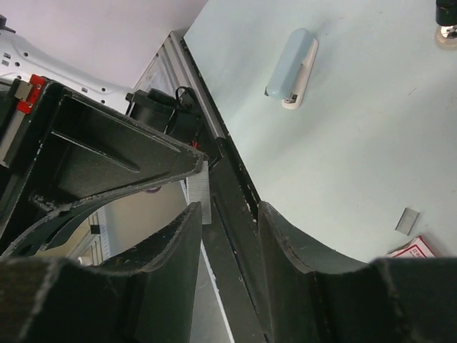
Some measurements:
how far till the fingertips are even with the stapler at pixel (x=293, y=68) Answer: 10.6 in
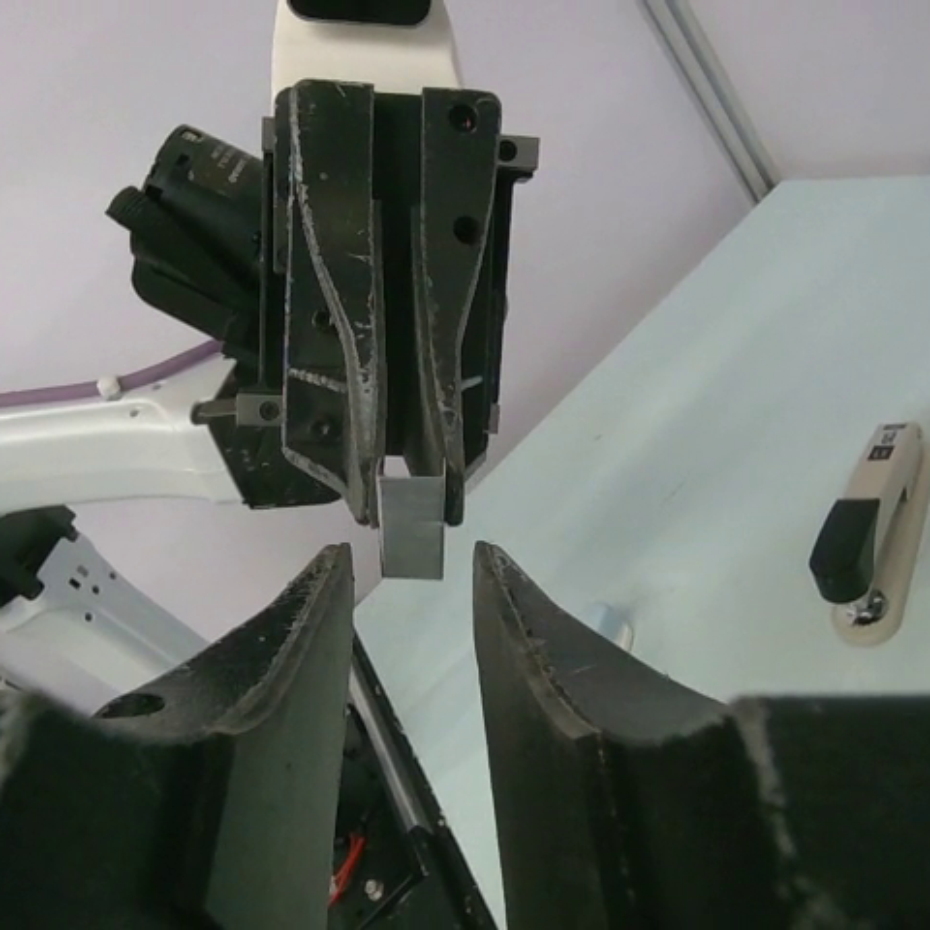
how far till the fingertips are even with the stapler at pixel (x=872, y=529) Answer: 6.7 in
